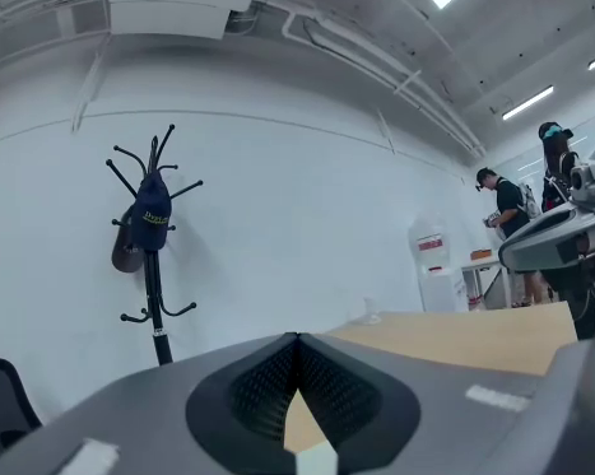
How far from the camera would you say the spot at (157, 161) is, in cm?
61.3 centimeters
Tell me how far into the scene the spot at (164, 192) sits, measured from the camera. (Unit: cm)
53.4 centimeters
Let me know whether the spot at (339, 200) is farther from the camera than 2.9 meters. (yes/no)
no
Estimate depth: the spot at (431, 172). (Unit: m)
2.195 meters
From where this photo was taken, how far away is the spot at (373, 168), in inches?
60.9 inches
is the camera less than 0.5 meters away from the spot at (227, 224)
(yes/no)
no
